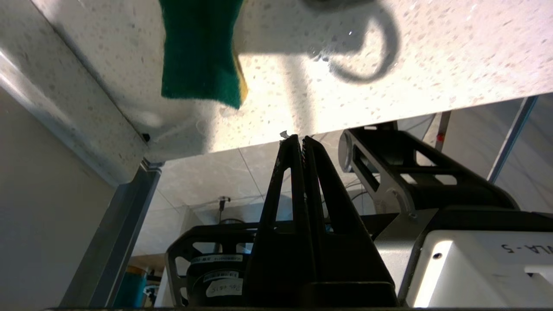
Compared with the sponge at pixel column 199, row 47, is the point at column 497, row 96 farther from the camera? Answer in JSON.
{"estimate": true}
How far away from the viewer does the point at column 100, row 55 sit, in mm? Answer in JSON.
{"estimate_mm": 194}
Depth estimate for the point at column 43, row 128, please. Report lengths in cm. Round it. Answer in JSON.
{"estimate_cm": 18}
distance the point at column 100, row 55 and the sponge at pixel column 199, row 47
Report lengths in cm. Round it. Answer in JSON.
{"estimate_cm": 8}
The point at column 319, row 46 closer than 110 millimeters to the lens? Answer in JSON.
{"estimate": false}
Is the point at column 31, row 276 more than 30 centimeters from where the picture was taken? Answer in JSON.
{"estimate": false}
